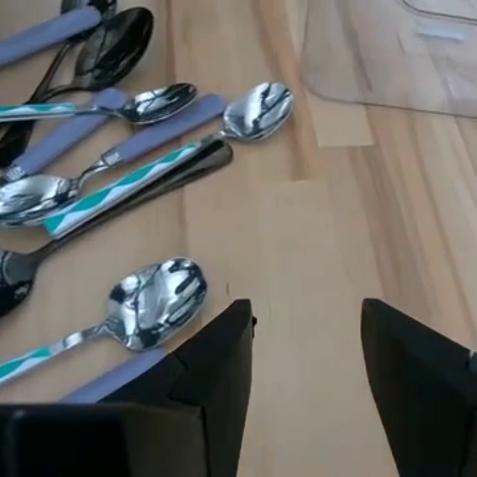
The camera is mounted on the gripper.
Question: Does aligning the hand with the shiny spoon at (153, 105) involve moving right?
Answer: Nope.

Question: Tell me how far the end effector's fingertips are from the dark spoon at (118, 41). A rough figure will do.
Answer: ~0.26 m.

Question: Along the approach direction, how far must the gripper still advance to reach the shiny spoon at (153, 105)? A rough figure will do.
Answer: ~0.20 m.

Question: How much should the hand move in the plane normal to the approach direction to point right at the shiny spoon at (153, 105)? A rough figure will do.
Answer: Left by 0.09 m, then up by 0.04 m.

